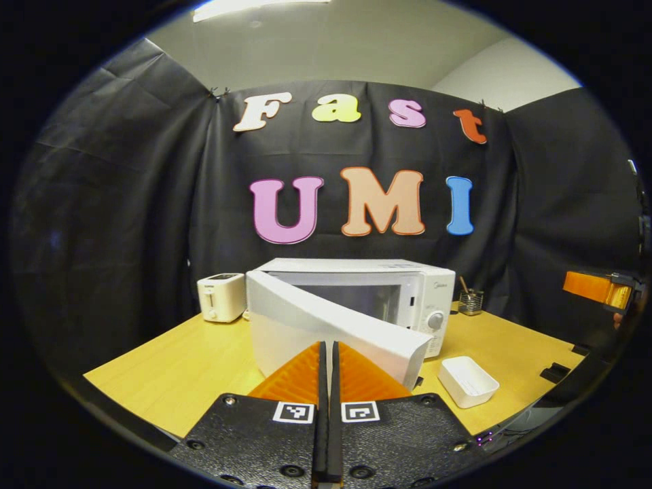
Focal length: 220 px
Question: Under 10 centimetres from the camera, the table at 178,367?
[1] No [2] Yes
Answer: 1

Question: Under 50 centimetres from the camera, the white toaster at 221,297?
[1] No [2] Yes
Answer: 1

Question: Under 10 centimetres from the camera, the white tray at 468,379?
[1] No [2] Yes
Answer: 1

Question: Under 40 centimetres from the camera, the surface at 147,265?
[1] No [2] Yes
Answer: 1

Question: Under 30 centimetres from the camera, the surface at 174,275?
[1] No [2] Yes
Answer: 1

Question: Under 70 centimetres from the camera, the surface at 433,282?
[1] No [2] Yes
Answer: 2

